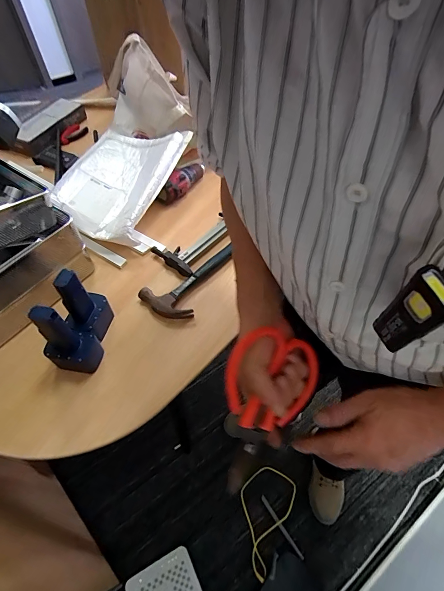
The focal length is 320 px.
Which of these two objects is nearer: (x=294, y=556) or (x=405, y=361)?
(x=405, y=361)

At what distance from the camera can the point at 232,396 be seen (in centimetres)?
35.1

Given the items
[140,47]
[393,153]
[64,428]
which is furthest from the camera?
[140,47]

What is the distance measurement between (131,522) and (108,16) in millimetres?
1559

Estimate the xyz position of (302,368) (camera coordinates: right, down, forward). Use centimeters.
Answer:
(9.6, 8.8, 38.3)

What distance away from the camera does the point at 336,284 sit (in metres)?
0.27

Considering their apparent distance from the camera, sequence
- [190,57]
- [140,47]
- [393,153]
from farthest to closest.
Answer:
1. [140,47]
2. [190,57]
3. [393,153]

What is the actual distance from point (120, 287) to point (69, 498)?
84.4 centimetres

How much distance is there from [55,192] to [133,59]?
39.8 cm

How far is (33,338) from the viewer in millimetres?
576

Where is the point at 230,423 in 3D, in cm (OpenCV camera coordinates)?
(3.2, 46.3, 115.6)

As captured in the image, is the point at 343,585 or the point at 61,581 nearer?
the point at 61,581

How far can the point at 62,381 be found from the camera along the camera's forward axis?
533 millimetres

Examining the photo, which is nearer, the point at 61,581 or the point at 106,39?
the point at 61,581

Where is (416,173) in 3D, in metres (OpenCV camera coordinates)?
(0.103, -0.064, 0.169)

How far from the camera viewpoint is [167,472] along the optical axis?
112.7 cm

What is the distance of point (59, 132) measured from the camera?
36.43 inches

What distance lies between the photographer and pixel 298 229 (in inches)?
10.13

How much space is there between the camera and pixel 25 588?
599mm

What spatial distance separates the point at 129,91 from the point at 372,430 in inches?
35.13

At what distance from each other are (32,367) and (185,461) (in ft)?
2.56

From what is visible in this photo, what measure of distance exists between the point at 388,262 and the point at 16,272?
0.54 meters

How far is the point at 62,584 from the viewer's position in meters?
0.67
